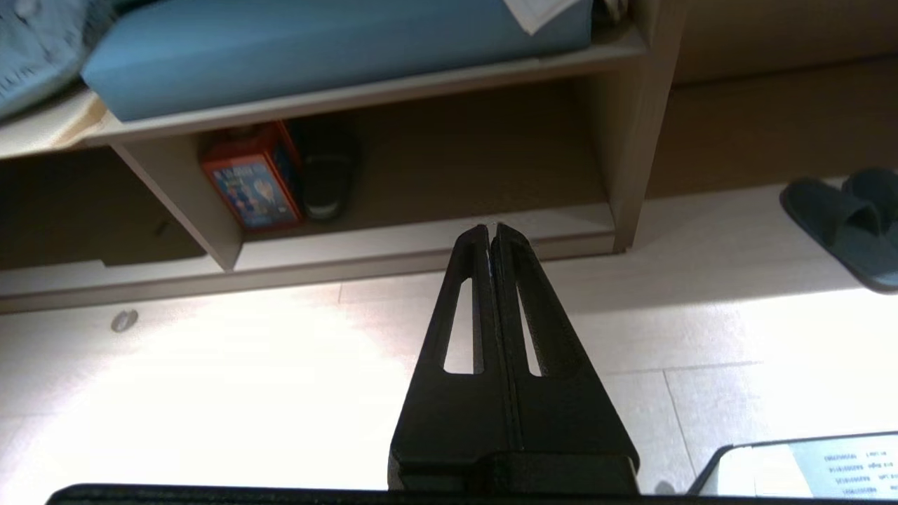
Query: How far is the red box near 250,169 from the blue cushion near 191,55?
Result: About 286 millimeters
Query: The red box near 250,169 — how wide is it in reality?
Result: About 160 millimeters
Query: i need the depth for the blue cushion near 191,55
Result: About 626 millimeters
